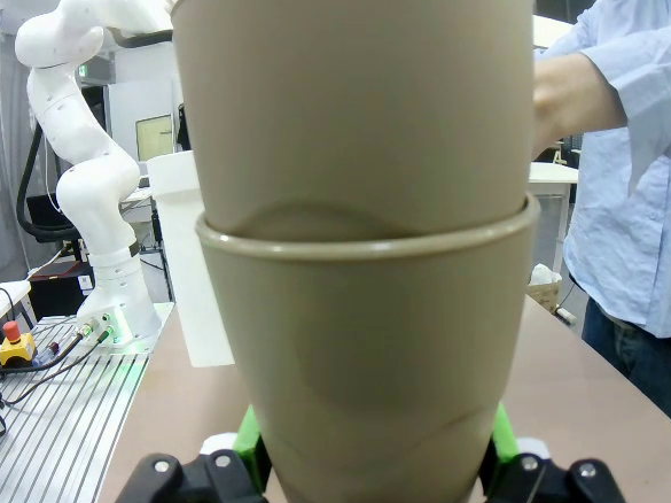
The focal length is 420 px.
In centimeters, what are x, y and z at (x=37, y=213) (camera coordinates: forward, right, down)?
(228.3, -202.2, -28.2)

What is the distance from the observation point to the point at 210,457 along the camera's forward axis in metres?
0.09

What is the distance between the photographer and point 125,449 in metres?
0.36

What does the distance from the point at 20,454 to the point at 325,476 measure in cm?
71.5

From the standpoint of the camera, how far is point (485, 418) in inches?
3.38

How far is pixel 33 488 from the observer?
42.4 centimetres

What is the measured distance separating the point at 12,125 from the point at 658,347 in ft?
16.26

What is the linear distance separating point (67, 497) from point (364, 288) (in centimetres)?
63.1

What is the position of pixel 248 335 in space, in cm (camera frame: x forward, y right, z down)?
(7.6, -1.7, 1.6)

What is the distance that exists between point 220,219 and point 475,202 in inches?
1.69

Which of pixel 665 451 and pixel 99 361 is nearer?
pixel 665 451

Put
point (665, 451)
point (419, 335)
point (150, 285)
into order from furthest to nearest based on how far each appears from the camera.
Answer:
point (150, 285) → point (665, 451) → point (419, 335)

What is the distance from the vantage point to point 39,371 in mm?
701

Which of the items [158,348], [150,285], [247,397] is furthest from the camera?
[150,285]

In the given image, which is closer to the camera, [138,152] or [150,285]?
[150,285]

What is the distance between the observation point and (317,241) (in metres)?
0.06

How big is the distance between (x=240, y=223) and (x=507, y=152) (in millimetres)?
46

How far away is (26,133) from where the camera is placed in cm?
350.9

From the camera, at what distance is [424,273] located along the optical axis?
6.2 centimetres

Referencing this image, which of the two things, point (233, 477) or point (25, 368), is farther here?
point (25, 368)

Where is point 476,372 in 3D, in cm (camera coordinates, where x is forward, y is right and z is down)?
(7.5, 2.8, 2.4)

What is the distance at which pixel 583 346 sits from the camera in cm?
49.9

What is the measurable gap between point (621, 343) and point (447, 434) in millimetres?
674
